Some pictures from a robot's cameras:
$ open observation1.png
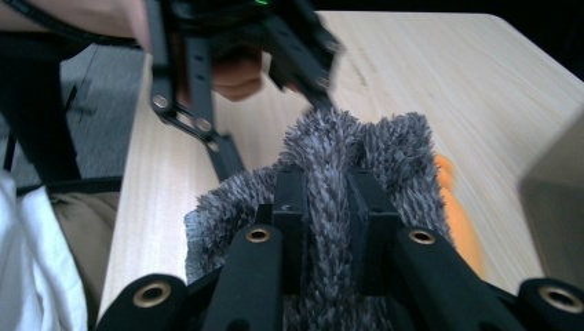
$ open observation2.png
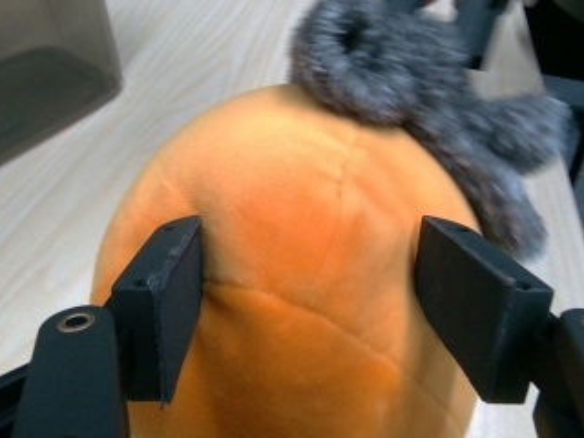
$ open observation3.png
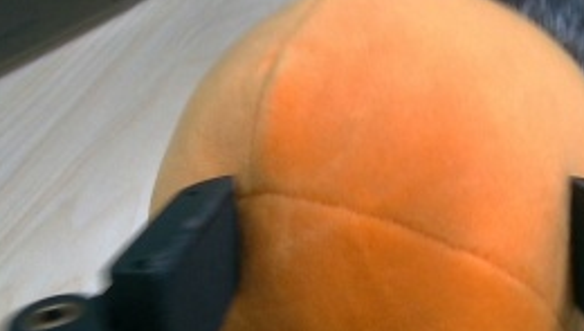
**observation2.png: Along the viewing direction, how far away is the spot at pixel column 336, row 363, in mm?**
90 mm.

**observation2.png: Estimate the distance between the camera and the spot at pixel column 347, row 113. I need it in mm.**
120 mm.

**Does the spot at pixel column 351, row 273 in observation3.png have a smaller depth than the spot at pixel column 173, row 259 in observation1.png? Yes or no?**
Yes.

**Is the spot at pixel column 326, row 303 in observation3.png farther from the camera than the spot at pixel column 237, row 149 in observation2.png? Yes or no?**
No.

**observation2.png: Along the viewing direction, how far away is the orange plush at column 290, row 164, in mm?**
100 mm.

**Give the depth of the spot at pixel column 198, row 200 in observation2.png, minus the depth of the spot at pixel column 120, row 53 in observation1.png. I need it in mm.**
-1349 mm.

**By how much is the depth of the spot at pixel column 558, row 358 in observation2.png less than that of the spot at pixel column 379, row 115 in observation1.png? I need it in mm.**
276 mm.

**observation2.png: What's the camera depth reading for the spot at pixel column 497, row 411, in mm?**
153 mm.

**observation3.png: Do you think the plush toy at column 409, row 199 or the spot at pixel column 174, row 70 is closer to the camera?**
The plush toy at column 409, row 199.

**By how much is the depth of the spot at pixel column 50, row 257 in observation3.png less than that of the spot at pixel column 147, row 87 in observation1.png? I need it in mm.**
138 mm.

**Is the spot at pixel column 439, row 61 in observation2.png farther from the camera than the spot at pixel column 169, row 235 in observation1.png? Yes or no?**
No.

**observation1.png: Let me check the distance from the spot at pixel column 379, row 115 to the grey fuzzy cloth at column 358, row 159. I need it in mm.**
263 mm.

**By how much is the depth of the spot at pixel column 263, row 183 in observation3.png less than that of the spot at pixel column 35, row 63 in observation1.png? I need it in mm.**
240 mm.

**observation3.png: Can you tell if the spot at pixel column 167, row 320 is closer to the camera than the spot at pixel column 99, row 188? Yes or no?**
Yes.

